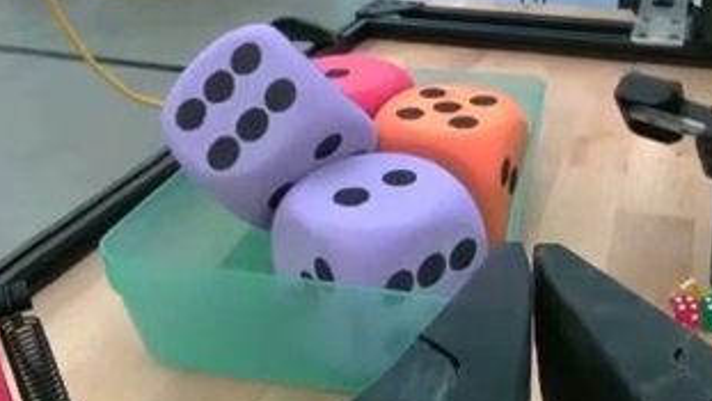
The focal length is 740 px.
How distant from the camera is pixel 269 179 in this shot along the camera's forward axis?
1.181ft

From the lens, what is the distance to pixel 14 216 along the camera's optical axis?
2.196 m

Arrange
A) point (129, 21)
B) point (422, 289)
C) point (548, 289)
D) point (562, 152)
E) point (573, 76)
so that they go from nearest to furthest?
1. point (548, 289)
2. point (422, 289)
3. point (562, 152)
4. point (573, 76)
5. point (129, 21)

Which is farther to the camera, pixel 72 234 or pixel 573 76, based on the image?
pixel 573 76

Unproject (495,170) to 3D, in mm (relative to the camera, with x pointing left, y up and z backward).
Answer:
(-75, 16, -392)

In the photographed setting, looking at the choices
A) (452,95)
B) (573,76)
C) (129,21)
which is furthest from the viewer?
(129,21)

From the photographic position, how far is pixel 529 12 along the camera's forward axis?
804 millimetres

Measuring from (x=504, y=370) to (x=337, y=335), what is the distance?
26.5cm

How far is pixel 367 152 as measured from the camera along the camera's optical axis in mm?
380

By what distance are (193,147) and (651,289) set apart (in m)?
0.260

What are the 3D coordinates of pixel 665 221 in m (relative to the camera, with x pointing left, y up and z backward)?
(-0.200, -0.014, -0.461)

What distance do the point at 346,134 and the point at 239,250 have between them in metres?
0.109

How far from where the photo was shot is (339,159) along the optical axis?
14.66 inches

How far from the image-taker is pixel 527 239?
46.2cm

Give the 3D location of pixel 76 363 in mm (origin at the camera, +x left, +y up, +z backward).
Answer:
(136, -79, -397)

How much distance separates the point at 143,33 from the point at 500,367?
11.789 feet

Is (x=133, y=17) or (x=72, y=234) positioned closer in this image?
(x=72, y=234)

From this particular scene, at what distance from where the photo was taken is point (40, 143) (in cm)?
261.0

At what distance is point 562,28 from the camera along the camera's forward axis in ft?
2.494

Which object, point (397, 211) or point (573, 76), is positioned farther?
point (573, 76)

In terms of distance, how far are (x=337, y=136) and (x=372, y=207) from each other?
4.5 cm

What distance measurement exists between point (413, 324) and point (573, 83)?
1.382 ft

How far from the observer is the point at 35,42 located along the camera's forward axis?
3478mm
